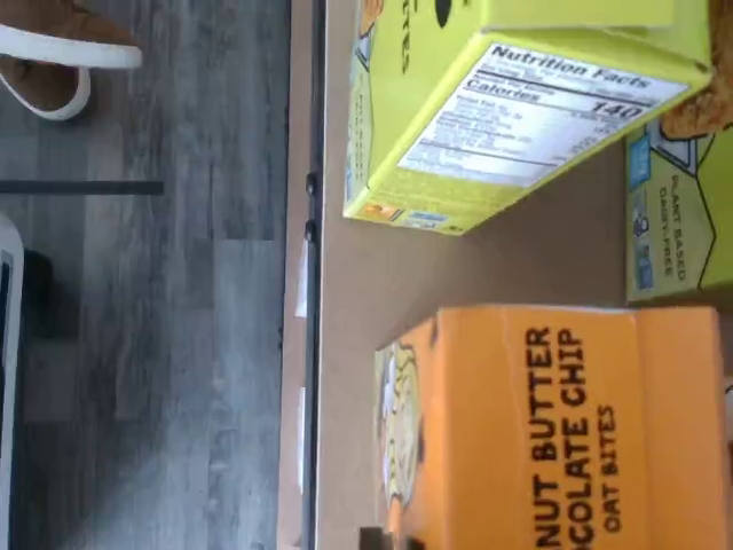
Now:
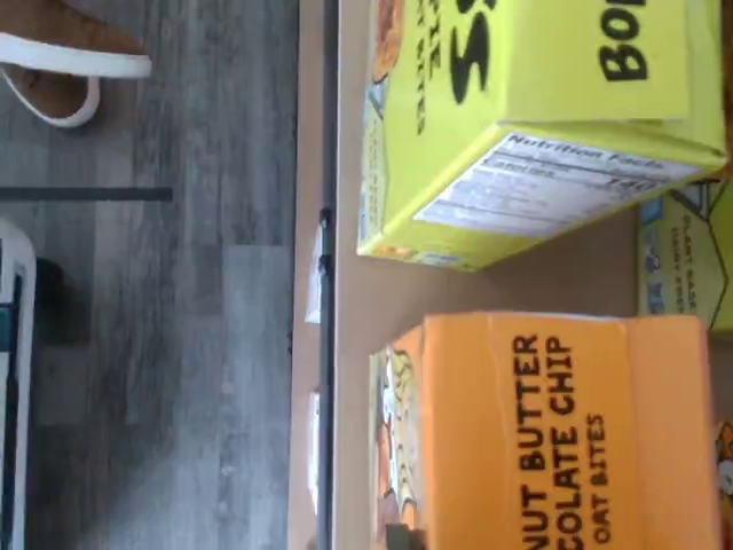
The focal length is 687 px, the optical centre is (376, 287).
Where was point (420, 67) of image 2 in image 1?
[406, 4]
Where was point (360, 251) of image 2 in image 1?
[345, 214]
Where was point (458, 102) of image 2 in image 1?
[442, 25]
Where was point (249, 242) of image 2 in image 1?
[240, 236]
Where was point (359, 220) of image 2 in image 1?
[345, 181]
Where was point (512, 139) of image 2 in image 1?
[496, 52]
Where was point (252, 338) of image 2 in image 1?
[243, 333]
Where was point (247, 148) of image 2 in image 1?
[239, 142]
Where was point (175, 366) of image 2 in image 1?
[165, 360]
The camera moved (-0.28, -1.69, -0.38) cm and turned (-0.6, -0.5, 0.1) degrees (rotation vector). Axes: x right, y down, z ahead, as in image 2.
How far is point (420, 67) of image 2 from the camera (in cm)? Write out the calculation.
In image 1: (406, 4)
Lens distortion: small
With the camera's turn undone = (406, 4) rotated by (0.6, 0.5, -0.1) degrees = (412, -5)
Shift in y = -5 - 67 = -72 px
Pixels from centre = -5 - 287 = -292 px
Depth = (focal length · move down - pixels from centre · move ahead) / shift = (687 · (-1.69) - (-292) · (-0.38)) / (-72) = (-1161.03 - 110.96) / (-72) = -1271.99 / (-72) = 17.7 cm
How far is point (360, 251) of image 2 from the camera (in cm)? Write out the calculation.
In image 1: (345, 214)
Lens distortion: small
With the camera's turn undone = (345, 214) rotated by (0.6, 0.5, -0.1) degrees = (351, 207)
Shift in y = 207 - 251 = -44 px
Pixels from centre = 207 - 287 = -80 px
Depth = (focal length · move down - pixels from centre · move ahead) / shift = (687 · (-1.69) - (-80) · (-0.38)) / (-44) = (-1161.03 - 30.4) / (-44) = -1191.43 / (-44) = 27.1 cm
